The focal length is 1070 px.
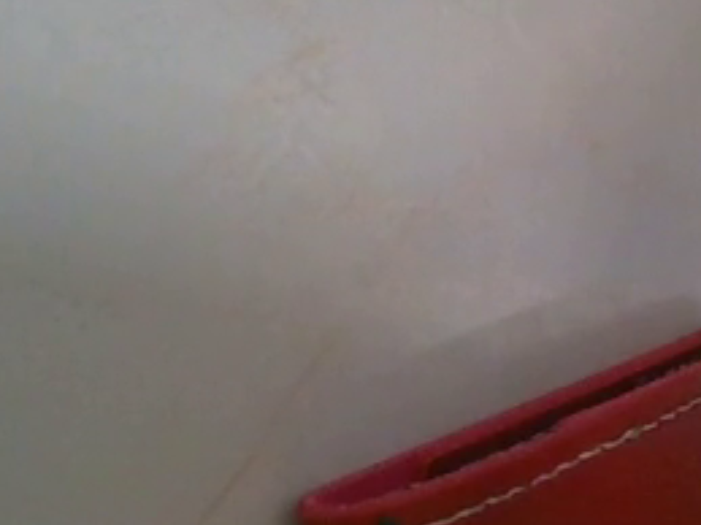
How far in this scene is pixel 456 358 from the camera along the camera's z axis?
10.2cm

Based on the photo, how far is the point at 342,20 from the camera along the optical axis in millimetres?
93

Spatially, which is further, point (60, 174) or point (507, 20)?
point (507, 20)

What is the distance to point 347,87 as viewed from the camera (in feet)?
0.305

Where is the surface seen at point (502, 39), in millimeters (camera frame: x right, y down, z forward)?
(15, -22, 106)

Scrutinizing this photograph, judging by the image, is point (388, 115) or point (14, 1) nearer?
point (14, 1)

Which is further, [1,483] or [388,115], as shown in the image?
[388,115]

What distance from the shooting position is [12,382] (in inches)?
2.96

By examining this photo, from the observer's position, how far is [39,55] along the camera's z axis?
76 millimetres

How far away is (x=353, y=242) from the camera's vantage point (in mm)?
94

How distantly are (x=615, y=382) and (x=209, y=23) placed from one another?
0.183 ft

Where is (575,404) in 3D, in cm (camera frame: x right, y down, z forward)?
(2.3, 1.4, 10.6)

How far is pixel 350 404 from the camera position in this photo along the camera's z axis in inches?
3.67

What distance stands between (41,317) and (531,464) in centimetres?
4.2

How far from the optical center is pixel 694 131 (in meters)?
0.128

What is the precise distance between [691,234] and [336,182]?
5.6cm

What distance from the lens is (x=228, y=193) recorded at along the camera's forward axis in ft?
0.281

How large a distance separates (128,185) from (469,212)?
35mm

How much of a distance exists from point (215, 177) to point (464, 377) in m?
0.032

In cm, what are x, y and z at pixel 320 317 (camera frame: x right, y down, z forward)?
(-0.2, 0.5, 9.1)
